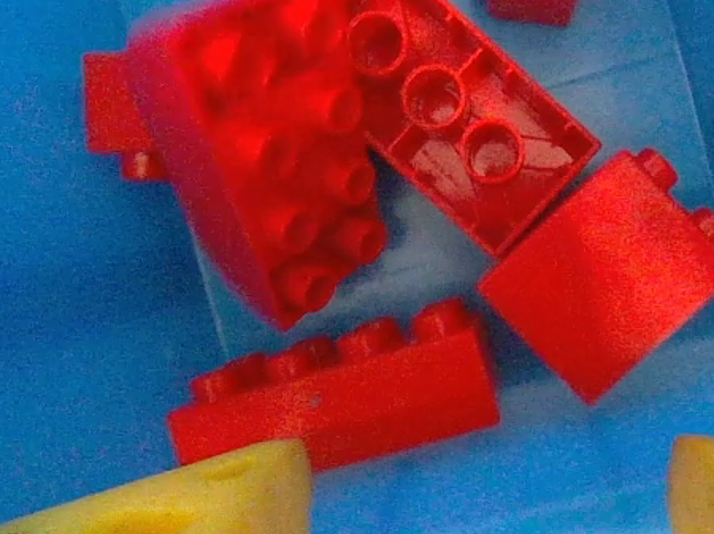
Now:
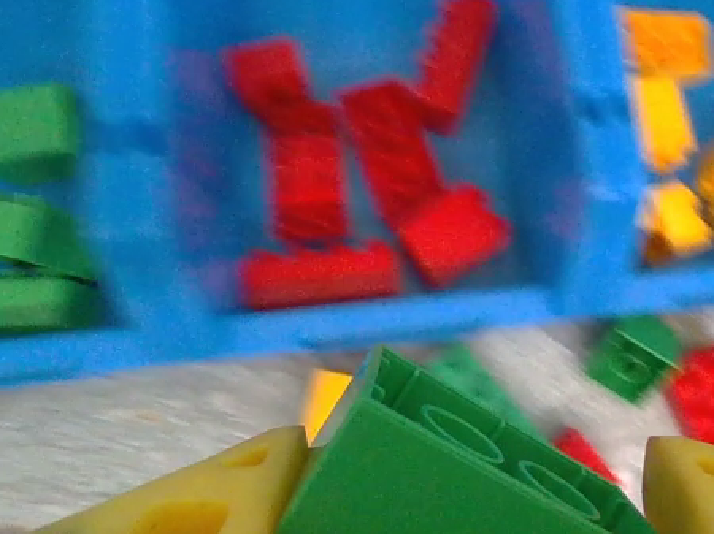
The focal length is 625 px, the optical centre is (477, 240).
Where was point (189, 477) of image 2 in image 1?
on the gripper
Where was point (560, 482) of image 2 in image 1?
on the gripper
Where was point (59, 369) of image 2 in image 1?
out of view
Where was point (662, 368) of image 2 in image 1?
out of view
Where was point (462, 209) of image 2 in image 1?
[629, 222]
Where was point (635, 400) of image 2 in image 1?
out of view
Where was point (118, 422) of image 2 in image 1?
out of view
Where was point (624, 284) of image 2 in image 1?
out of view
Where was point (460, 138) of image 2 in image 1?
[588, 24]
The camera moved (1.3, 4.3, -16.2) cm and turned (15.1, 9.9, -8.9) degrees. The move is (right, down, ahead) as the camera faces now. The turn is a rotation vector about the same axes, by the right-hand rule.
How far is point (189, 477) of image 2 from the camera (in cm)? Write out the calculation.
Match in image 1: it moves with the camera, so can't triangulate
Depth by eye ≈ 7.7 cm
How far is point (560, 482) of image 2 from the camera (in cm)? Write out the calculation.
Match in image 1: it moves with the camera, so can't triangulate
Depth by eye ≈ 8.4 cm
